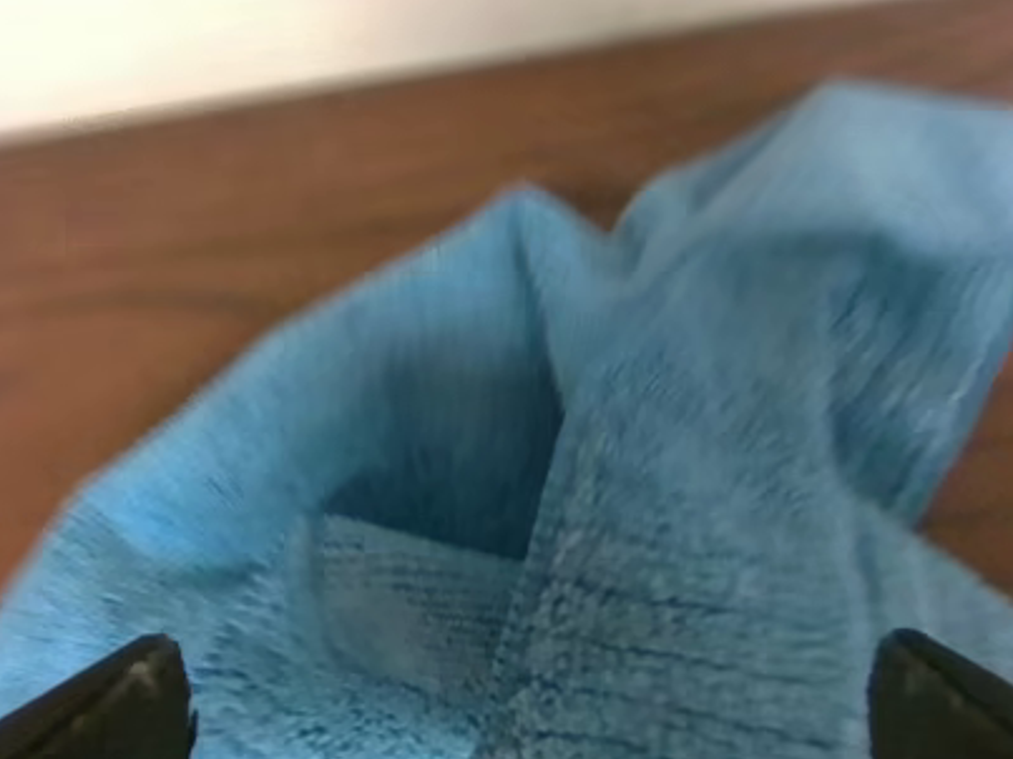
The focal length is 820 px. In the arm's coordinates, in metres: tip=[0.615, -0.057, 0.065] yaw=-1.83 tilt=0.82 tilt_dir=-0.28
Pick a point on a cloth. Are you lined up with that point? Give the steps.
Cloth: at (416, 503)
Going straight down, the gripper lands at: (510, 712)
Gap right in the picture: about -0.020 m
Gap up in the picture: about 0.041 m
Picture right, in the arm's axes = (cos(yaw), sin(yaw)) = (cos(-1.83), sin(-1.83)) = (-0.256, -0.967)
Picture up, in the arm's axes = (-sin(yaw), cos(yaw)) = (0.967, -0.256)
Move = gap right * picture right + gap up * picture up = -0.020 * (-0.256, -0.967) + 0.041 * (0.967, -0.256) = (0.045, 0.009) m
Target = tip + move = (0.615, -0.057) + (0.045, 0.009) = (0.660, -0.048) m
Length of the move = sqrt(0.045^2 + 0.009^2) = 0.046 m
Lined up (within 0.02 m)? 0.046 >= 0.02, so no
